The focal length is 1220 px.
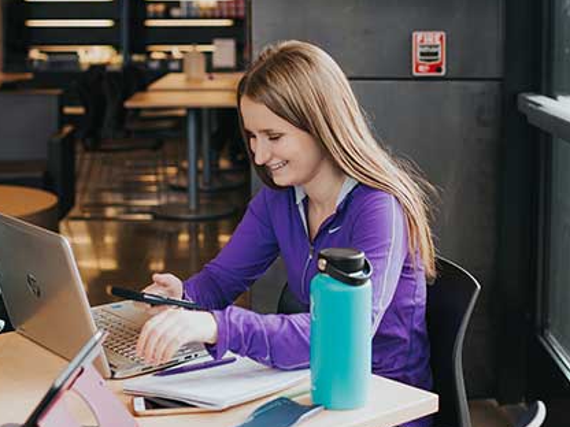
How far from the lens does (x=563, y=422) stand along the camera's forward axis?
363 centimetres

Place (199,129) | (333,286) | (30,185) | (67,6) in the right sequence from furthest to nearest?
1. (67,6)
2. (199,129)
3. (30,185)
4. (333,286)

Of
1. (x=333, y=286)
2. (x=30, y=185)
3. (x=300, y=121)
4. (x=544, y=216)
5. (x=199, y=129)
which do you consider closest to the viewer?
(x=333, y=286)

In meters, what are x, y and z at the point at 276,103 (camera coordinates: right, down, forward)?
(-0.02, -0.22, 2.39)

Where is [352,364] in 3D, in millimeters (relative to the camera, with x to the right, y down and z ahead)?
(107, 238, 1930)

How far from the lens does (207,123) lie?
8.81 meters

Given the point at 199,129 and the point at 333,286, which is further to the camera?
the point at 199,129

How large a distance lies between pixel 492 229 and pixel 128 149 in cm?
495

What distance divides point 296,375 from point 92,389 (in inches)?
19.8

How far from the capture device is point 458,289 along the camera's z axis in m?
2.44

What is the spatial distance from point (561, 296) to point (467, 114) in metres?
0.69

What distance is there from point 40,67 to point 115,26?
38.4 inches

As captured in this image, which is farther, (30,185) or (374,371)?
(30,185)

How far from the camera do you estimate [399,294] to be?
2.44m

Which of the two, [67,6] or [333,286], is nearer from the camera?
[333,286]

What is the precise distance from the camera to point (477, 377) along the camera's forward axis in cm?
431

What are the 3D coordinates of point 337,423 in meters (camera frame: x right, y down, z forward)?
(0.08, 0.32, 1.89)

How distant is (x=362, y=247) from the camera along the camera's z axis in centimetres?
233

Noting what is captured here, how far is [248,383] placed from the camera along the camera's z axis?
2.04 meters

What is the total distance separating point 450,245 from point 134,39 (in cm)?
995

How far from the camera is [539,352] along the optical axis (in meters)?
4.03

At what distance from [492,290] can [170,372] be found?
2.31 m

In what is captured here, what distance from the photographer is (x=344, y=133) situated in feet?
7.94
